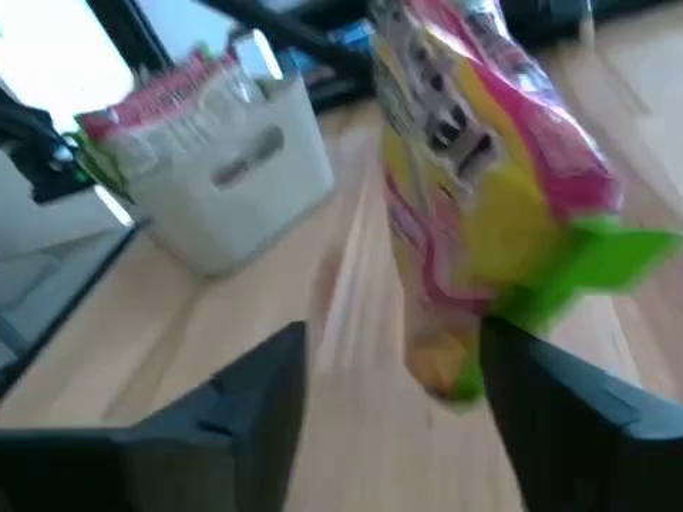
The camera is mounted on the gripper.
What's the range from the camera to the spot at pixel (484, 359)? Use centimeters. 9.8 cm
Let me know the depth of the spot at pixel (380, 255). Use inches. 10.5 in
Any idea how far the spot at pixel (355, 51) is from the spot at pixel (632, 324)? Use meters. 0.372 m
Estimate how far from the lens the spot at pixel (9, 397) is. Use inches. 11.9 in
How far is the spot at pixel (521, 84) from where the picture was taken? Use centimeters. 9.0 cm
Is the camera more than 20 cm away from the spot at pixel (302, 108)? Yes
